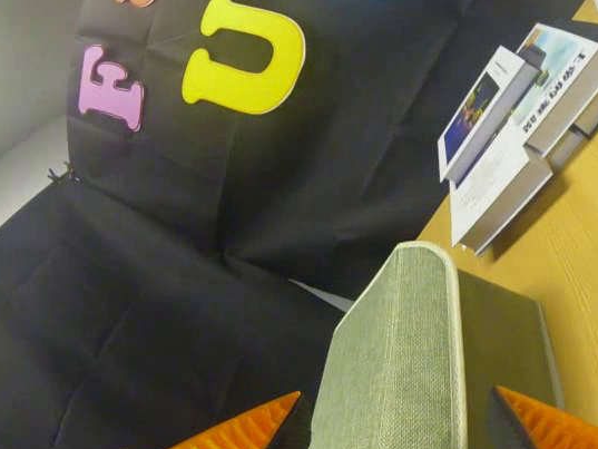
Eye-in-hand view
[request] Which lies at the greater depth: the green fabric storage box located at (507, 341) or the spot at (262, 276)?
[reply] the spot at (262, 276)
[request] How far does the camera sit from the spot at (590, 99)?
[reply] about 0.272 m
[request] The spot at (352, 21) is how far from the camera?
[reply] about 0.650 m
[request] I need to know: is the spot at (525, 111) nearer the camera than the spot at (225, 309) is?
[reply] yep
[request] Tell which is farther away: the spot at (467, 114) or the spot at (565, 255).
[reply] the spot at (467, 114)
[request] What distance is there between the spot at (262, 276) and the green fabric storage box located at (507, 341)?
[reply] about 0.899 m
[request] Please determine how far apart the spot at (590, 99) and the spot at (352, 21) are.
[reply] about 0.540 m
